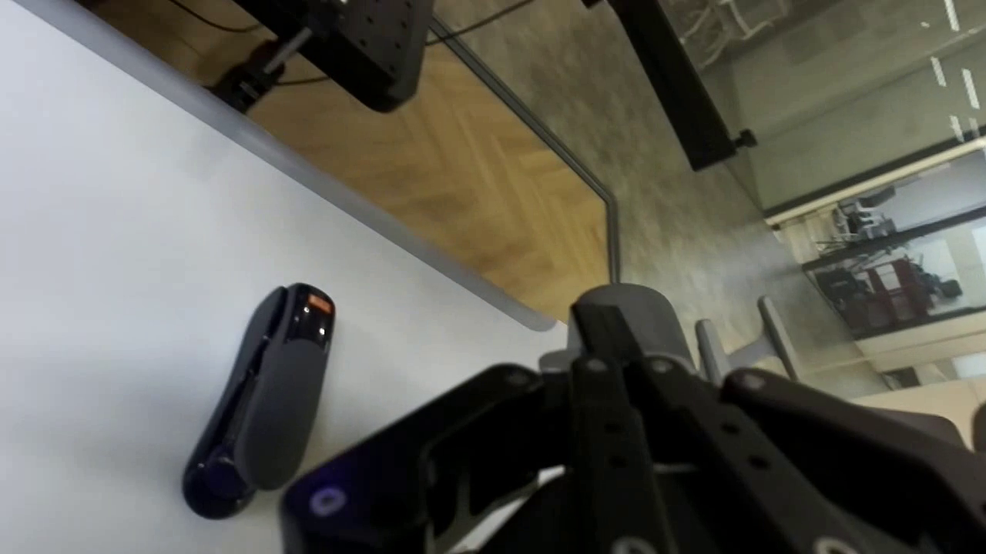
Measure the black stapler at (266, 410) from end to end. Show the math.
True size ≈ 13.2 cm
Endpoints: (219, 518), (319, 290)
Apparent size = √((319 − 219)² + (518 − 290)²) = 249 px
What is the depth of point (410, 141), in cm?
168.1
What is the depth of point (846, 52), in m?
4.099
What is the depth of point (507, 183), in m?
2.018
